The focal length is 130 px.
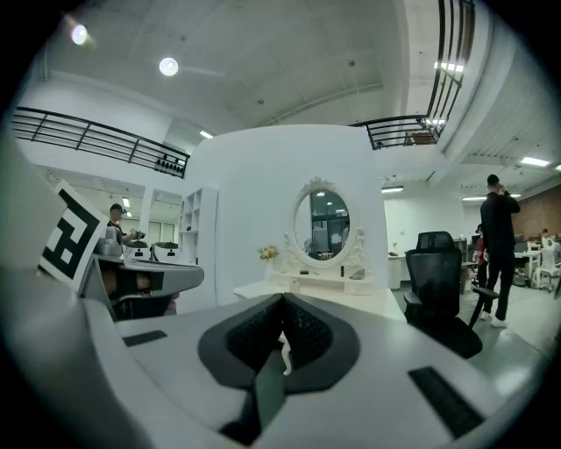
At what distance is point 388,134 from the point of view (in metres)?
2.152

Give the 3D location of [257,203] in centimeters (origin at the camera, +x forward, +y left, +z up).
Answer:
(138.4, 26.9, 24.9)

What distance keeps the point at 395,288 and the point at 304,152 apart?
3821mm

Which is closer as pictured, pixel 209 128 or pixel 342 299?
pixel 342 299

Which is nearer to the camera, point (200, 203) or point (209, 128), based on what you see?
point (200, 203)

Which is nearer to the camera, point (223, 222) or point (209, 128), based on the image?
point (223, 222)

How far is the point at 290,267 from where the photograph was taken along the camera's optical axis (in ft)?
3.507

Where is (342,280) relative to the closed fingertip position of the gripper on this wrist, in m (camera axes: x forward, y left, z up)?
(0.655, -0.383, -0.280)

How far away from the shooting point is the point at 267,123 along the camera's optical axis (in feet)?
14.090

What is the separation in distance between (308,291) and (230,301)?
1.206 metres

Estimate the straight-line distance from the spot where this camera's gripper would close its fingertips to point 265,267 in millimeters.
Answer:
1186

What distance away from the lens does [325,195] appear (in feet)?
3.321

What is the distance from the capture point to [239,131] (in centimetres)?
187.7

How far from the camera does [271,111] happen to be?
3864 mm

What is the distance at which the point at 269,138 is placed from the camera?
1424mm

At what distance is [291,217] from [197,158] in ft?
10.776

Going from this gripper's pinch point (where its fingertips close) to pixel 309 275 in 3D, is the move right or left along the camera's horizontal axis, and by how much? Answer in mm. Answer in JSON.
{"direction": "right", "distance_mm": 203}

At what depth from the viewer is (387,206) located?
3.270 m

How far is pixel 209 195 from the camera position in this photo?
179.4cm

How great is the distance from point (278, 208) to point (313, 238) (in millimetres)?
431

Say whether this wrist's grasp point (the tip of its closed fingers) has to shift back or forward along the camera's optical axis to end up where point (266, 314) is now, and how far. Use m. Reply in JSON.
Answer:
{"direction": "back", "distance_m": 0.025}

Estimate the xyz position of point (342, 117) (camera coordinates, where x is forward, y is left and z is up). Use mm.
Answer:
(3105, -1788, 3273)

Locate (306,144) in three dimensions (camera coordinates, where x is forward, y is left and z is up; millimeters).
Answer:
(1133, -227, 791)

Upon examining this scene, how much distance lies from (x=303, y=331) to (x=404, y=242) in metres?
4.330

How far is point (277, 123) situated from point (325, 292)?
5.518m

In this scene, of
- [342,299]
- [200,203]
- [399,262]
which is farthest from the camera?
[399,262]

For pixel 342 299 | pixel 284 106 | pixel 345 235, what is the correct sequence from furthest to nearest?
pixel 284 106, pixel 345 235, pixel 342 299
